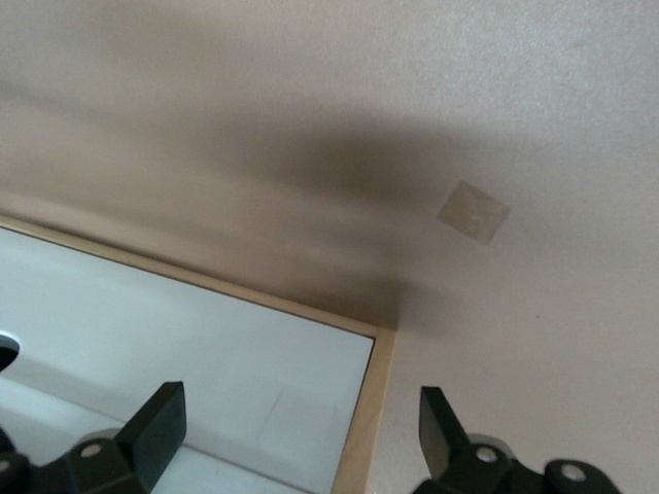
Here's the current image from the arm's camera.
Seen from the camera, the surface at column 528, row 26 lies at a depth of 166 millimeters.
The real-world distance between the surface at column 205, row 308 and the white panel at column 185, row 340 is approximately 25 millimeters.
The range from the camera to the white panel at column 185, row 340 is 198 millimeters.
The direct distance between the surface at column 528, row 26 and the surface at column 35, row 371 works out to 258 millimeters.
